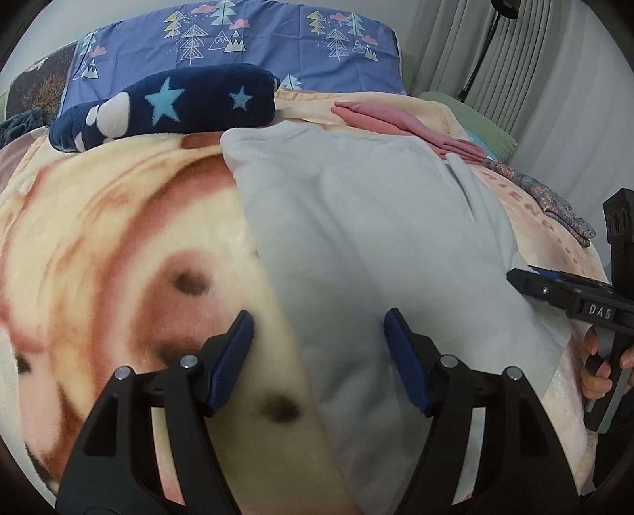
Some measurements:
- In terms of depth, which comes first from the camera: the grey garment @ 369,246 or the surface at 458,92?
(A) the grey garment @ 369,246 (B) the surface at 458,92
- A
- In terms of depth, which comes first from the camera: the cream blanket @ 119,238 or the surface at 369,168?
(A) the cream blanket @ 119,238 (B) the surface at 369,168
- A
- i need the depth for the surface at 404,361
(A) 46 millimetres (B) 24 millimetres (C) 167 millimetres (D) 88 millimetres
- D
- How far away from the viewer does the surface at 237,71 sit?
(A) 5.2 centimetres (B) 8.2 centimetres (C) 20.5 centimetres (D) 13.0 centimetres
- C
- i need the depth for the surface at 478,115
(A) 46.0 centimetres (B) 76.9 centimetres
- B
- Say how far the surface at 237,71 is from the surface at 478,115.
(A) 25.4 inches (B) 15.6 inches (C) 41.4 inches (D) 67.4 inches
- C
